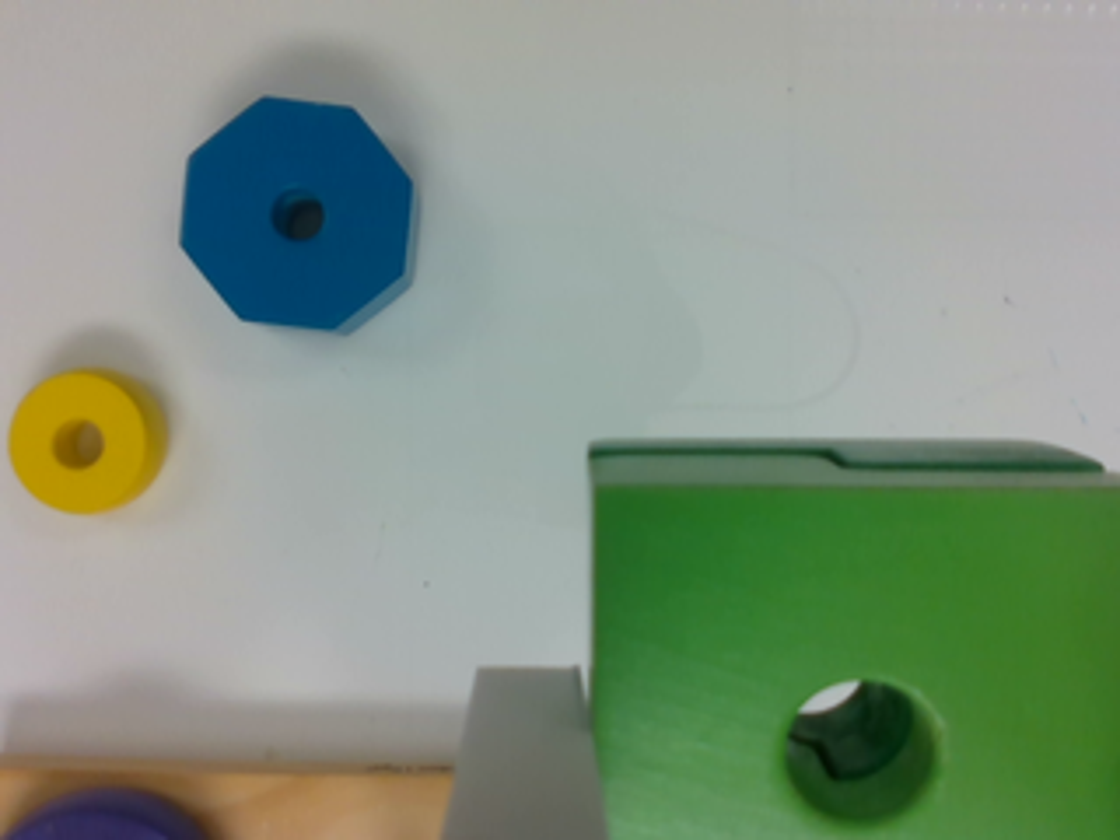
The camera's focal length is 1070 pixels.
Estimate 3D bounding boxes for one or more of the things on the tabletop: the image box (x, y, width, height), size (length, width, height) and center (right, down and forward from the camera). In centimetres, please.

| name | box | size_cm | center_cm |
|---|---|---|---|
| blue octagonal block | [182, 98, 231, 234] | [7.0, 6.9, 2.8] | [-8.2, -6.5, 35.0] |
| yellow round ring | [10, 371, 158, 143] | [4.6, 4.4, 1.8] | [-15.3, 0.7, 35.4] |

